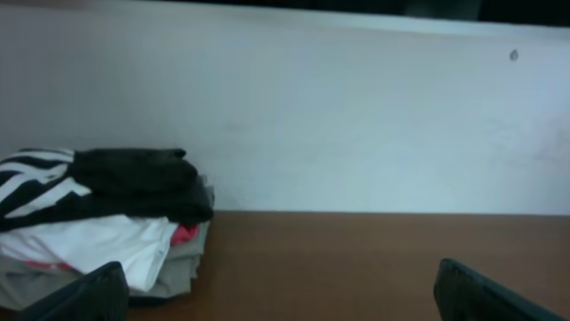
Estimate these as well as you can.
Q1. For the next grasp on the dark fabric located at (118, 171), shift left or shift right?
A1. left

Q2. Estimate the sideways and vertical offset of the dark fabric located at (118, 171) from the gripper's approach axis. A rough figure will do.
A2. left: 23 centimeters, down: 13 centimeters

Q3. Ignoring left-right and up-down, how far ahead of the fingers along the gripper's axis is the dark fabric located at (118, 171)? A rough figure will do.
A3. 31 centimeters

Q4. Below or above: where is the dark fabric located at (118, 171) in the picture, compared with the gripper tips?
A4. above

